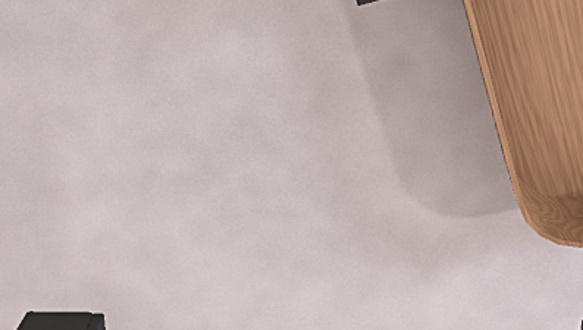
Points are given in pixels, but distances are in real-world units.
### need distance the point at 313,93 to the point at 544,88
90 millimeters

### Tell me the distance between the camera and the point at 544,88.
397 millimeters

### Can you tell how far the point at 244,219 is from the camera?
434 millimeters

